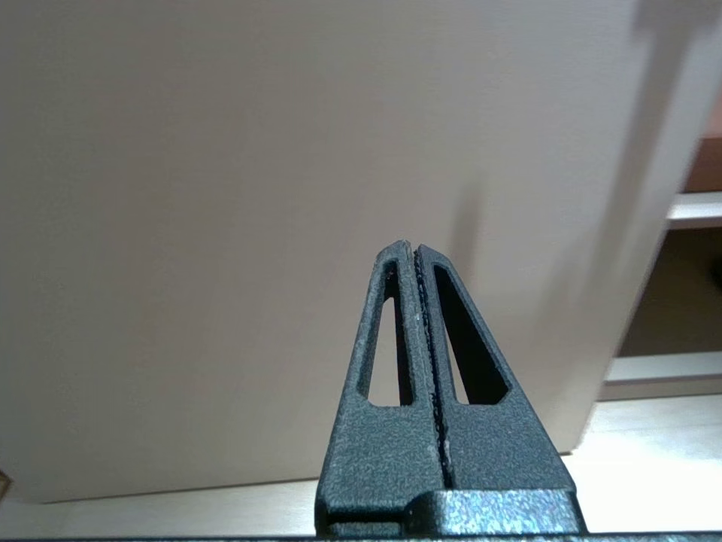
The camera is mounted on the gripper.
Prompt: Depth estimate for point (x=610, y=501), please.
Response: 767mm

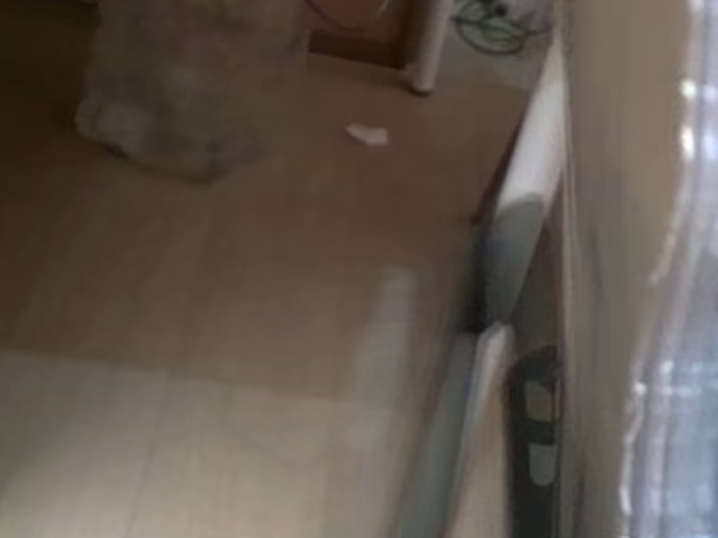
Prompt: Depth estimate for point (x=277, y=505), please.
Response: 1217mm

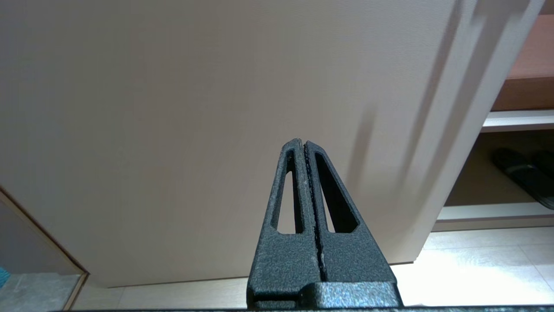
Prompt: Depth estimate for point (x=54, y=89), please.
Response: 419mm

